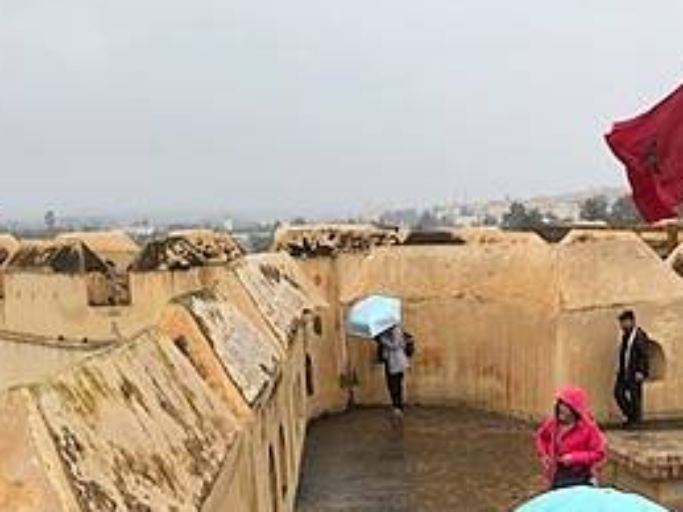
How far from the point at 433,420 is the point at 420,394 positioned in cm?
108

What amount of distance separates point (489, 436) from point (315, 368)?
2741 millimetres

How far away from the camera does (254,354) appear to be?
8.22 metres

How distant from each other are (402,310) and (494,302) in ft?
4.05

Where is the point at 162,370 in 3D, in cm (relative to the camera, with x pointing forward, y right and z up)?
(550, -74, -48)

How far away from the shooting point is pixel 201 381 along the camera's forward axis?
6.05 meters

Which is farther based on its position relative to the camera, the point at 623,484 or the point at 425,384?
the point at 425,384

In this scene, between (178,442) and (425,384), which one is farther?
(425,384)

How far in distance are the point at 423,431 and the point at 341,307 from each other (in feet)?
8.43

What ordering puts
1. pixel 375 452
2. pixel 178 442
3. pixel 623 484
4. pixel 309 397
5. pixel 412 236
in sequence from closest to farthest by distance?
1. pixel 178 442
2. pixel 623 484
3. pixel 375 452
4. pixel 309 397
5. pixel 412 236

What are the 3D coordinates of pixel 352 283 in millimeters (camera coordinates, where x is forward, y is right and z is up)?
(16500, 135, -351)

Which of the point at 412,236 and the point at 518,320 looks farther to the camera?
the point at 412,236

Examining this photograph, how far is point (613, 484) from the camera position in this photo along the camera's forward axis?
10.3 metres

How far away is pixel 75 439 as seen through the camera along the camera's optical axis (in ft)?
12.0

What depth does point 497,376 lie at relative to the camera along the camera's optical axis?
1420 cm

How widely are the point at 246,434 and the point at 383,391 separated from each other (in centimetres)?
892

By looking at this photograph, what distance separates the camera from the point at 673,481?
9.52 metres

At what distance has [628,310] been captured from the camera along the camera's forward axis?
43.7 ft

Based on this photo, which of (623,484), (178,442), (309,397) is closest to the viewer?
(178,442)

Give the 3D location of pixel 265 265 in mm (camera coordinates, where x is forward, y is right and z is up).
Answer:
(13954, -795, -105)

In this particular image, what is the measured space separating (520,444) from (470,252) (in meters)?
3.08

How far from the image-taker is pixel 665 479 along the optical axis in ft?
31.1

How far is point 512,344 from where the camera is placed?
13901 mm
